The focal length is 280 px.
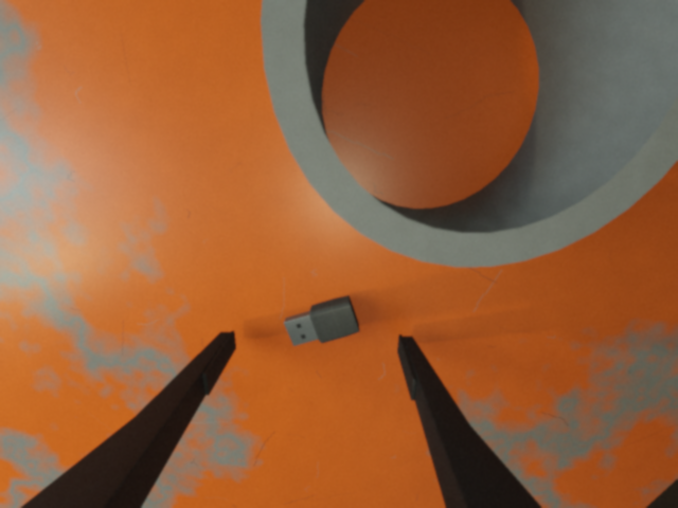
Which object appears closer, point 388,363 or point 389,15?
point 389,15

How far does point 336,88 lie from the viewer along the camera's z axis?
0.100 meters

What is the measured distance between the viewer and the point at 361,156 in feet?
0.349

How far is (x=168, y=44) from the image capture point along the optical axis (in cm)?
9.8

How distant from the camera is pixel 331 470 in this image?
149 millimetres

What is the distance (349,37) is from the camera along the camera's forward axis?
0.096m

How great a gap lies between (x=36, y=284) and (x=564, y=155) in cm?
20.3

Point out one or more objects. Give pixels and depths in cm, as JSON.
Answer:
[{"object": "USB stick", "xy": [323, 322], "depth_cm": 11.5}]

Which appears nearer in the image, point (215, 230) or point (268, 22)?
point (268, 22)

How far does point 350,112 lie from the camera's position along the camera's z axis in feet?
0.336

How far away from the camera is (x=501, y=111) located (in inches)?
4.00

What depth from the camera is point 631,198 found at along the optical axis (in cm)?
6.2

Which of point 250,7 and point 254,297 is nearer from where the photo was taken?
point 250,7

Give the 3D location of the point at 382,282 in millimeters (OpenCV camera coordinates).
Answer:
(19, 12, 120)

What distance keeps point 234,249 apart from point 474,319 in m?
0.107

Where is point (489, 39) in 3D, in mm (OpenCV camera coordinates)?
(51, -72, 96)

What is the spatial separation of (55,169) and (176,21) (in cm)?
7.3

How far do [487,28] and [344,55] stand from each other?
0.048m
